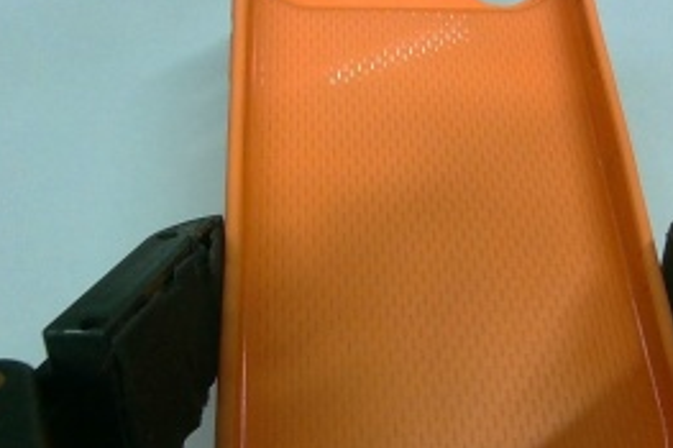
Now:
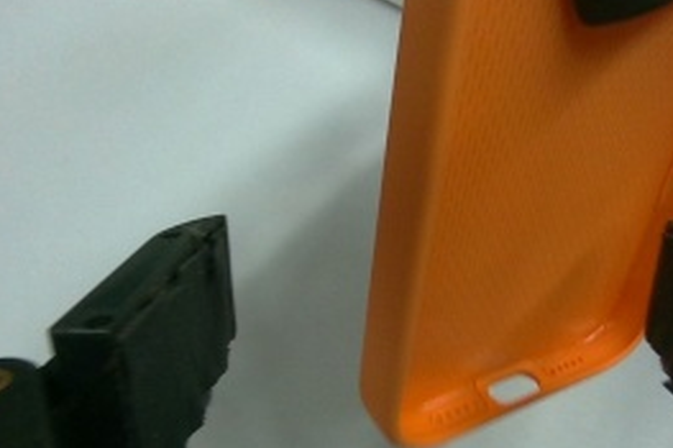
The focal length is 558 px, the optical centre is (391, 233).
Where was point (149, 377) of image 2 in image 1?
on the gripper
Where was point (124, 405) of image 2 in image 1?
on the gripper
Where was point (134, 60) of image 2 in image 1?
out of view
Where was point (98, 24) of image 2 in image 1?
out of view
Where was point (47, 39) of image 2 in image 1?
out of view
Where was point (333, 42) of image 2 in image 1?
out of view
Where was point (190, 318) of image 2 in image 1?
on the gripper
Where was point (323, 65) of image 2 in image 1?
out of view
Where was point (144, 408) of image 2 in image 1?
on the gripper
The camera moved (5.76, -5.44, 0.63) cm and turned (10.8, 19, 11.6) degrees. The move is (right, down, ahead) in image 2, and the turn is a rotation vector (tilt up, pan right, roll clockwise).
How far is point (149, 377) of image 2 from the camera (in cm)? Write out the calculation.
Match in image 1: it moves with the camera, so can't triangulate
Depth by eye ≈ 6.8 cm
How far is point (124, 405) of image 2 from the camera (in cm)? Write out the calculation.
Match in image 1: it moves with the camera, so can't triangulate
Depth by eye ≈ 6.4 cm
